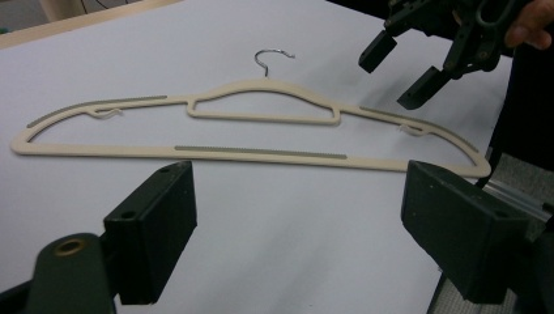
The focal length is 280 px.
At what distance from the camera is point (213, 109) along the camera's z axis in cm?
29.0

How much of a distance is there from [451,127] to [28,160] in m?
0.396

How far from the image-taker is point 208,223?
202 mm

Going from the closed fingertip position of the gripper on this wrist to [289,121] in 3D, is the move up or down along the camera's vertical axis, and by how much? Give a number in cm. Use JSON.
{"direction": "up", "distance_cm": 4.4}

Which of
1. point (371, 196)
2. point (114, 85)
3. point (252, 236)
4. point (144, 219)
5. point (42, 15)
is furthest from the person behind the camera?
point (42, 15)

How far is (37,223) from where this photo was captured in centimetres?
19.0

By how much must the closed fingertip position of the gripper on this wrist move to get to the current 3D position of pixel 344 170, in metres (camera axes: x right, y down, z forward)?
(0.049, 0.004, 0.134)

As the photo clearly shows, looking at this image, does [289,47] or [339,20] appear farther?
[339,20]

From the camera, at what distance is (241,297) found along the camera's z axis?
17.0 centimetres

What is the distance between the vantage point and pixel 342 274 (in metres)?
0.186

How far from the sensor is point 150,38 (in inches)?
15.09

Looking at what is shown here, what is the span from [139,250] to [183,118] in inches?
8.92

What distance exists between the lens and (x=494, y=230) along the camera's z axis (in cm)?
6.4

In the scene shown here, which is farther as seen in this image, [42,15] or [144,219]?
[42,15]

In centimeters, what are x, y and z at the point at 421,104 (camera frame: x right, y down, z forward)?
(12.6, -4.7, 24.7)

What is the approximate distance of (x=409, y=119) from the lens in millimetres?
300

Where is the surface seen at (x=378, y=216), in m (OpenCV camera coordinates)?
(0.079, 0.046, 0.220)

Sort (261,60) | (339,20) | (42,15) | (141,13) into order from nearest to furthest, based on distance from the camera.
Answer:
(261,60) → (141,13) → (339,20) → (42,15)

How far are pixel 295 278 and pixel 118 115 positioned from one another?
0.724ft

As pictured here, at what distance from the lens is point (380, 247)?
0.662 feet

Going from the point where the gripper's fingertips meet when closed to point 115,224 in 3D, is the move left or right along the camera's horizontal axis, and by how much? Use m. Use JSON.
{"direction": "left", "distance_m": 0.047}

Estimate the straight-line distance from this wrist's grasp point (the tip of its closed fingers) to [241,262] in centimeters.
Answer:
10.0

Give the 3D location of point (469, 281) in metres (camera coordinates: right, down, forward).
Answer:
(0.048, 0.031, 0.070)

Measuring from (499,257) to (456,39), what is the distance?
0.221 m

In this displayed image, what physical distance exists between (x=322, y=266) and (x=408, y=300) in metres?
0.057

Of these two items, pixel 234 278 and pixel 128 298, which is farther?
pixel 234 278

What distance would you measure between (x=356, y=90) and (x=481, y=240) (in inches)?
11.45
